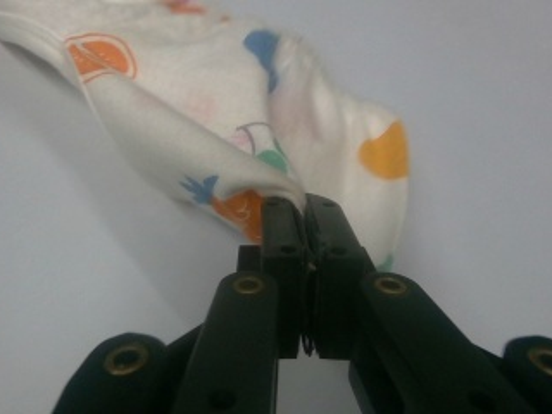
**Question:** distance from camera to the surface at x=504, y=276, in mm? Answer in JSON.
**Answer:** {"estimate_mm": 153}

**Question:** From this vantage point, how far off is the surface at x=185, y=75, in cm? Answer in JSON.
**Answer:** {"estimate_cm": 14.9}

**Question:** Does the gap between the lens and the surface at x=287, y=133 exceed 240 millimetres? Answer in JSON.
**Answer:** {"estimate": false}

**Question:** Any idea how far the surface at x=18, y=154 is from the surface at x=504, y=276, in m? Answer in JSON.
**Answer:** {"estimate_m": 0.213}

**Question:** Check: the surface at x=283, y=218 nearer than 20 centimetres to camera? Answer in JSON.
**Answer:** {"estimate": true}

